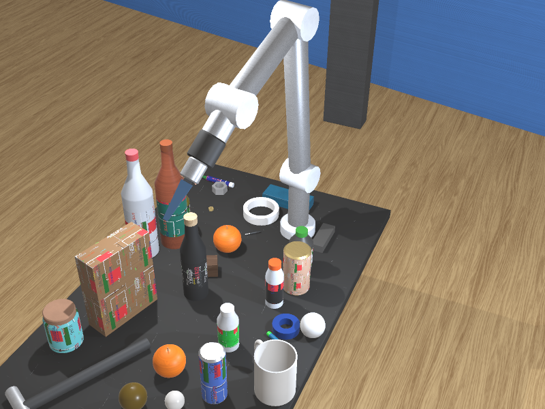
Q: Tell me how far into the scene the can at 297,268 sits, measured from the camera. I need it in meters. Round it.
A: ~1.6 m.
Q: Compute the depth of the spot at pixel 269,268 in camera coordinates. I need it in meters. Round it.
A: ~1.5 m.
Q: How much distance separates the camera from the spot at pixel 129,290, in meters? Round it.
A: ~1.5 m.
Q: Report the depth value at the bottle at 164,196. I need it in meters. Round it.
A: ~1.7 m.
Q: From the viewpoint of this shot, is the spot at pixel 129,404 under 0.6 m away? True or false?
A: False.
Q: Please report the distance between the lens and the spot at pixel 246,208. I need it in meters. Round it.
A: ~1.9 m.
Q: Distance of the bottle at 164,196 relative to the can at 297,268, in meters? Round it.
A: ~0.4 m.
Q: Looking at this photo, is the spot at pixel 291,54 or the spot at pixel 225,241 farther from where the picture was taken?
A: The spot at pixel 225,241.
